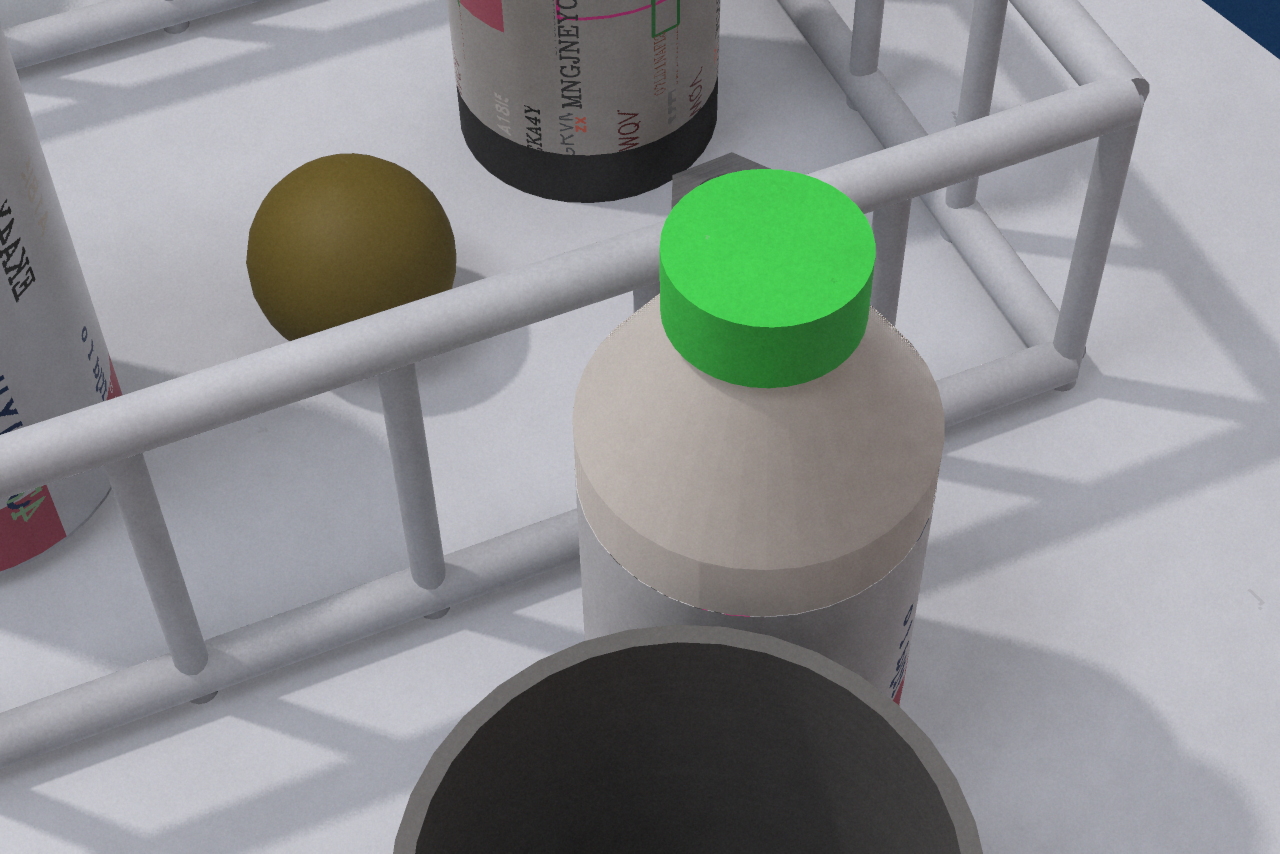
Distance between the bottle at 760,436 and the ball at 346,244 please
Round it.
14 cm
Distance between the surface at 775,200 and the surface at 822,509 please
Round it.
4 cm
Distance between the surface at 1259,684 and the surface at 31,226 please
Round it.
24 cm
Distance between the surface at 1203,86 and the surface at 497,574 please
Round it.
21 cm
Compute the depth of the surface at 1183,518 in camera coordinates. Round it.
41 cm
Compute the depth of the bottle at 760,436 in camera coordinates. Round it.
30 cm
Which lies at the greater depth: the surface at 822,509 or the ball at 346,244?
the ball at 346,244
